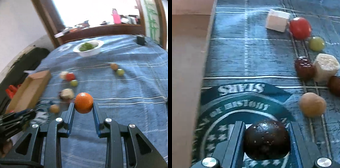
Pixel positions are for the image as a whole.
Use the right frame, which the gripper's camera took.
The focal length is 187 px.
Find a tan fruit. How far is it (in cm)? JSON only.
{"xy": [312, 105], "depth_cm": 18.0}
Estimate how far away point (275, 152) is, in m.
0.107
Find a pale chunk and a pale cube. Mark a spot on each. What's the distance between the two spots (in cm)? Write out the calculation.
Pale chunk: at (326, 63), depth ~ 21.2 cm
Pale cube: at (276, 20), depth ~ 25.7 cm
Gap across the image ~ 8.6 cm
Depth gap = 25.7 - 21.2 = 4.5 cm
Total distance = sqrt(gap across the image**2 + depth gap**2) = sqrt(8.6**2 + 4.5**2) = 9.7 cm
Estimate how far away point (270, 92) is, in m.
0.204
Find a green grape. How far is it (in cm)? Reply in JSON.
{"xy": [316, 43], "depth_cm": 25.1}
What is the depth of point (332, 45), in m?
0.273
